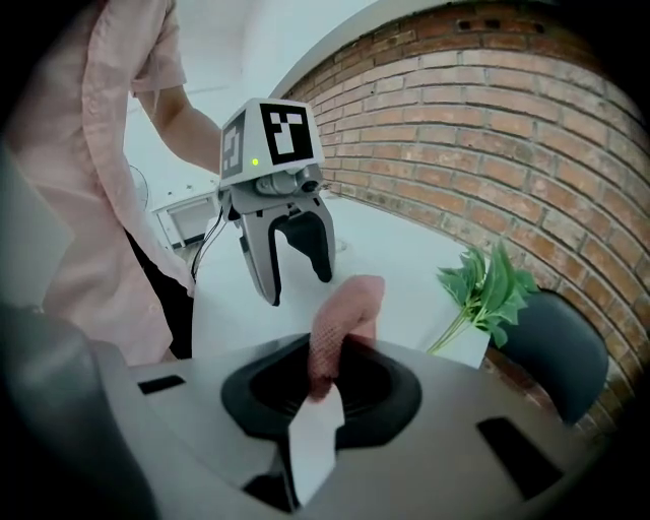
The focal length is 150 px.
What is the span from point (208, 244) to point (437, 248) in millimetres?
591

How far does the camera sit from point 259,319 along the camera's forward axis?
18.2 centimetres

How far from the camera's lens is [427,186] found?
0.379m

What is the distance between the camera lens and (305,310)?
0.196m

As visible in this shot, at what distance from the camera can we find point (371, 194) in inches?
22.43

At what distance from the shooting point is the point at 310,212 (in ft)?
0.594

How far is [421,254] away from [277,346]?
337 millimetres

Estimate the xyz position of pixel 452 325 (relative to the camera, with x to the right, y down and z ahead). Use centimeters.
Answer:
(17.1, 9.2, 16.2)

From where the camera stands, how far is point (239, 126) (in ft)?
0.282

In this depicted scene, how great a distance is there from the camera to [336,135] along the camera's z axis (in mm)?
599

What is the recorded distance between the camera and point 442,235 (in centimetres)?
38.7

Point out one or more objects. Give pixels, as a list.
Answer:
- pink mesh cloth (343, 323)

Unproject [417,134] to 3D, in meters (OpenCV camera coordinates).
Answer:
(0.268, -0.358, 0.334)

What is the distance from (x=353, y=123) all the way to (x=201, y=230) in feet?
7.190

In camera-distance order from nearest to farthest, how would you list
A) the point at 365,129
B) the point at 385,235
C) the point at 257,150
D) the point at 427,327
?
1. the point at 257,150
2. the point at 427,327
3. the point at 385,235
4. the point at 365,129

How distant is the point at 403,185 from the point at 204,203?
2129 mm

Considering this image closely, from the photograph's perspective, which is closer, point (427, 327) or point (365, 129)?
point (427, 327)

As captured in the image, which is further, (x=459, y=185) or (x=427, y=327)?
(x=459, y=185)
